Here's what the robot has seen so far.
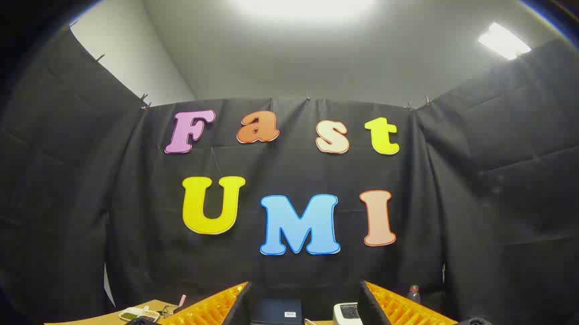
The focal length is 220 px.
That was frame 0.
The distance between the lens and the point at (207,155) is 113.5 centimeters.
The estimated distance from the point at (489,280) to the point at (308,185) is 97.9 centimeters.
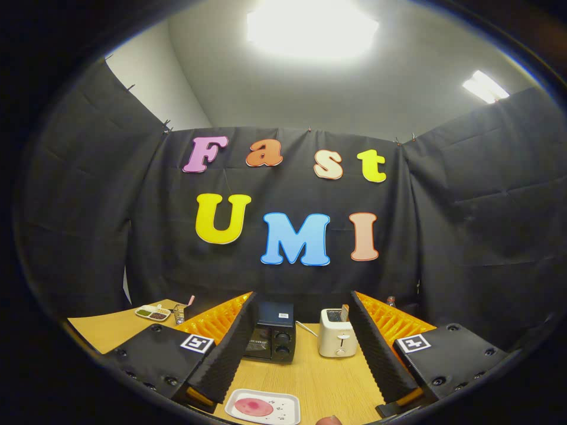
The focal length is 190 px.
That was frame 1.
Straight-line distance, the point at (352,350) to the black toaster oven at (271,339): 25.7 centimeters.
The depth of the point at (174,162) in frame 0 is 111.8 centimeters.
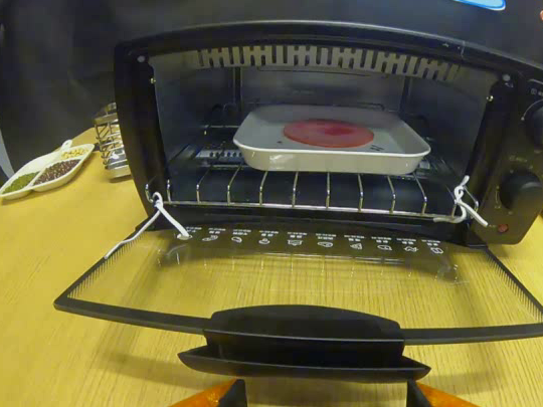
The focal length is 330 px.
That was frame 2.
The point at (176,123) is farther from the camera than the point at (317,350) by 15.3 centimeters.
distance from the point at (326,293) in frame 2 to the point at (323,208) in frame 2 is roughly 7.0 centimeters
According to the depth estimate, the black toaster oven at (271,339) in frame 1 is 41.9 centimeters from the camera.
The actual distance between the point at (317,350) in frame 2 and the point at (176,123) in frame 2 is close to 23.4 centimeters.
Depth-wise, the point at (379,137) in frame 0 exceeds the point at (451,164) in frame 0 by 26.6 centimeters.
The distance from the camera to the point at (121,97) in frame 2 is 21.4 centimeters.
